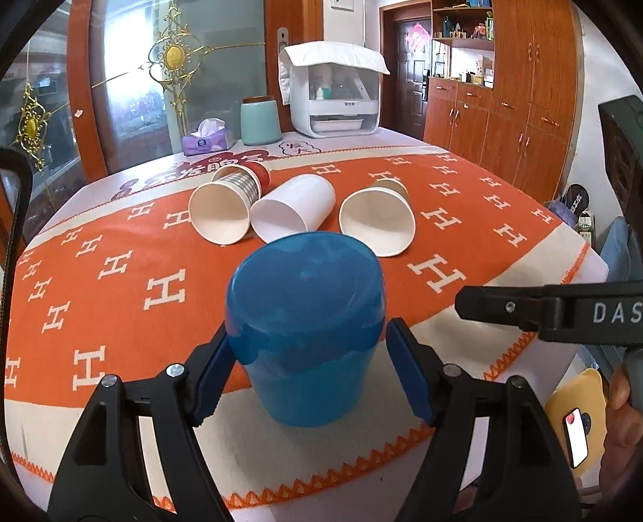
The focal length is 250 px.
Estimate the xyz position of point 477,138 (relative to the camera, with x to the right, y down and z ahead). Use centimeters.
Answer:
(125.4, -95.4, 152.4)

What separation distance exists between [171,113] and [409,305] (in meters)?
0.832

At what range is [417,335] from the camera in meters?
0.175

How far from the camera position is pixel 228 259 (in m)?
0.243

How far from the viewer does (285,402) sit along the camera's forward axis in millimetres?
99

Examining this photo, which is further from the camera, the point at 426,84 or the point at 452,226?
the point at 426,84

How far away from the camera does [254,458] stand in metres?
0.108

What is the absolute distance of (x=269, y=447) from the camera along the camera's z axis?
0.114 m

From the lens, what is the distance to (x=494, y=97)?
1215 mm

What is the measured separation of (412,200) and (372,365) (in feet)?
0.878

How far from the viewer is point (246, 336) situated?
0.251ft

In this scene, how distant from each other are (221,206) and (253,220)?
0.040 meters

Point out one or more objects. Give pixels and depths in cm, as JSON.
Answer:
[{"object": "translucent blue plastic cup", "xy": [306, 326], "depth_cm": 7.2}, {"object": "tissue box", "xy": [208, 139], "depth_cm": 55.8}, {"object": "white appliance", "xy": [332, 99], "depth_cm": 57.7}, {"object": "teal jar", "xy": [260, 121], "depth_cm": 56.5}]

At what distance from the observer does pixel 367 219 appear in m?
0.248

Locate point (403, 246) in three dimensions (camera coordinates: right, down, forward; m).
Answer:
(0.079, -0.013, 0.233)

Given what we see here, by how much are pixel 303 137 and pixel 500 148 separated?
5.361 ft

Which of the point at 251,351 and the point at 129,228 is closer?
the point at 251,351

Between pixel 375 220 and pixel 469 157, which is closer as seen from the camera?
pixel 375 220
